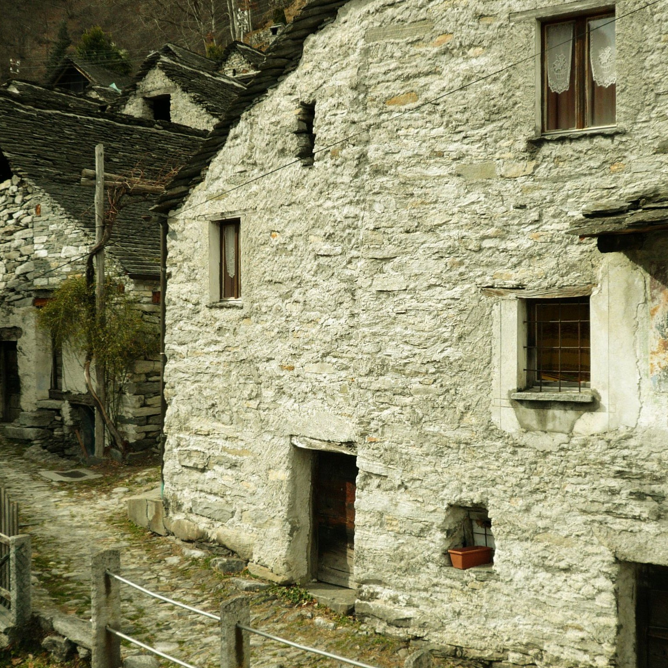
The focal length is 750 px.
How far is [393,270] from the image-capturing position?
7255 mm

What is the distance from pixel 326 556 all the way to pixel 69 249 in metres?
9.07

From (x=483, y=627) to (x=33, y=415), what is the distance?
1147cm

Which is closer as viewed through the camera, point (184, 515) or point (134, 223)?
point (184, 515)

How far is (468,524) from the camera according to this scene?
277 inches

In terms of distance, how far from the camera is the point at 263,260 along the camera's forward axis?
8.72m

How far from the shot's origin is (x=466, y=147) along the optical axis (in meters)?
6.77

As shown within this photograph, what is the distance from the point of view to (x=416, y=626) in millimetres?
7024

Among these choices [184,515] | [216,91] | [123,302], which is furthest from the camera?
[216,91]

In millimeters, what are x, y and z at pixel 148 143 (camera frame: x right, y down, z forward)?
(-4509, -4621, 18284)

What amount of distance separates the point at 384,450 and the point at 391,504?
0.53 metres

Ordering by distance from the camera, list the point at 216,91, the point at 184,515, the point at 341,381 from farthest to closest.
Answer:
the point at 216,91, the point at 184,515, the point at 341,381

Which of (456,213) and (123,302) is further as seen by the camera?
(123,302)

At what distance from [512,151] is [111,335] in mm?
9201

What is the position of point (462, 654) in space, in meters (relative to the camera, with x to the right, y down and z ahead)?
(1.15, 2.88, 6.69)

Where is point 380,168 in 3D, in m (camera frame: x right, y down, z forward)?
(0.45, -1.61, 7.36)

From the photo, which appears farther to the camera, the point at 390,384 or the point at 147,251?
the point at 147,251

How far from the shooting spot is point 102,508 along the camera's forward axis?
1144 cm

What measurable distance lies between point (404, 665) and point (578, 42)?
16.7 feet

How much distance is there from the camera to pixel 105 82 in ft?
86.2

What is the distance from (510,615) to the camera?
6.45 m

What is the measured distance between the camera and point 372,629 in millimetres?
7318

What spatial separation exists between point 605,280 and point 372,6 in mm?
3563
